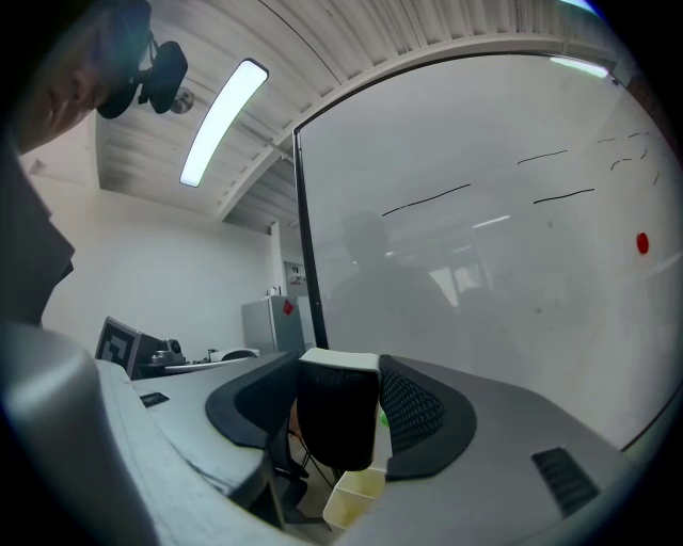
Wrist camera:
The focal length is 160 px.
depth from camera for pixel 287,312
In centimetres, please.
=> Close to 208 centimetres.
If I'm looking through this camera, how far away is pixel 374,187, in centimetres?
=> Approximately 23 centimetres.
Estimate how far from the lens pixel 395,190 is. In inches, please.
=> 8 inches, roughly.
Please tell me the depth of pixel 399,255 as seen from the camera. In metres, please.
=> Estimated at 0.20 metres.
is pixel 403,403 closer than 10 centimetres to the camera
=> yes
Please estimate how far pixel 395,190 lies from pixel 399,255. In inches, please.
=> It's about 4 inches.
